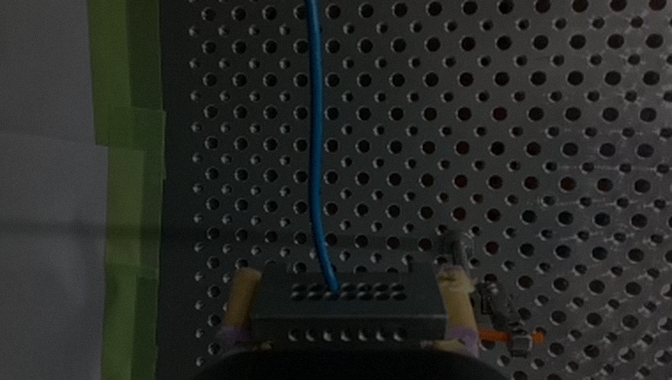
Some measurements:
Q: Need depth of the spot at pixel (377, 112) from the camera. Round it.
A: approximately 33 centimetres
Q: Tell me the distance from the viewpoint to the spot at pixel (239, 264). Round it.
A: approximately 36 centimetres
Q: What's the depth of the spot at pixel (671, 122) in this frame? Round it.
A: approximately 30 centimetres
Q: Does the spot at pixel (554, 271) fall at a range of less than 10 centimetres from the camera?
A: no
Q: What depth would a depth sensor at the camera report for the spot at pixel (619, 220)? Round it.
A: approximately 31 centimetres
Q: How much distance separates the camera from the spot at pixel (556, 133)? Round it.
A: approximately 31 centimetres
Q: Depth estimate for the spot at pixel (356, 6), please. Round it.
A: approximately 32 centimetres
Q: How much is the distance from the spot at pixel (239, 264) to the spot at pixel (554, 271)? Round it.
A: approximately 20 centimetres
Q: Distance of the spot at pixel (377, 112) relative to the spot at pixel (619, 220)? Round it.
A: approximately 15 centimetres
